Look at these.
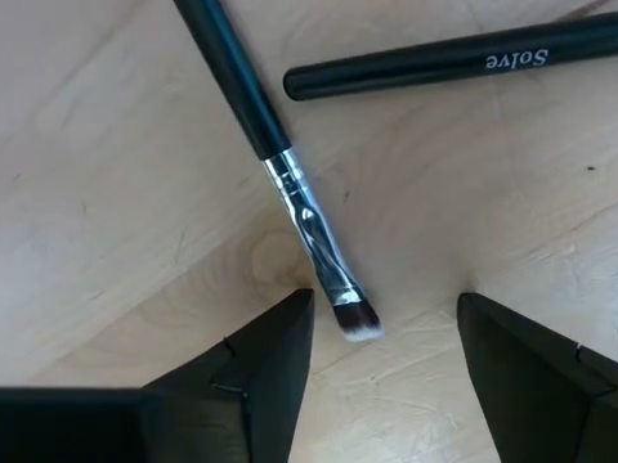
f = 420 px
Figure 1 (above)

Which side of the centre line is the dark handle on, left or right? right
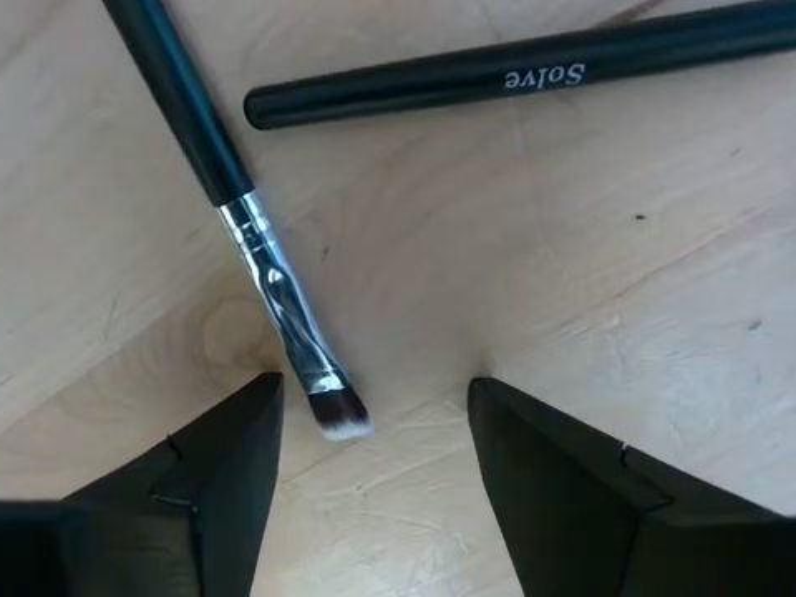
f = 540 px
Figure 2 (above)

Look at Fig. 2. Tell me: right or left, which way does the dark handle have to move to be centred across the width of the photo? left
